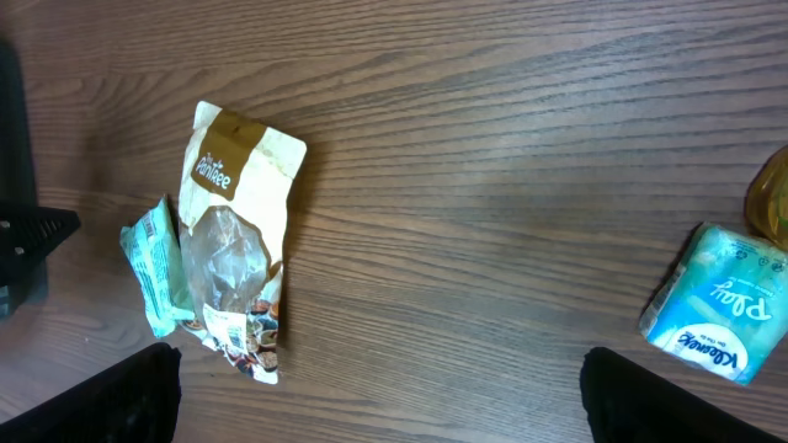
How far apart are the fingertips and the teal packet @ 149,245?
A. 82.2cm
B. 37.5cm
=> B. 37.5cm
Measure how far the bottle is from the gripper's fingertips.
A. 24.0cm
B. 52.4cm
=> A. 24.0cm
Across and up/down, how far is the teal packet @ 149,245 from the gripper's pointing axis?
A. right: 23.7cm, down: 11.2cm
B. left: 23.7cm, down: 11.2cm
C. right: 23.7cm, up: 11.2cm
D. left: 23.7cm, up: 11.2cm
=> B. left: 23.7cm, down: 11.2cm
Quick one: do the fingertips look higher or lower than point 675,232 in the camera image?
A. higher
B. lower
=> B. lower
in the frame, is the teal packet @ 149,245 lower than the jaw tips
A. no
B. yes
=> A. no
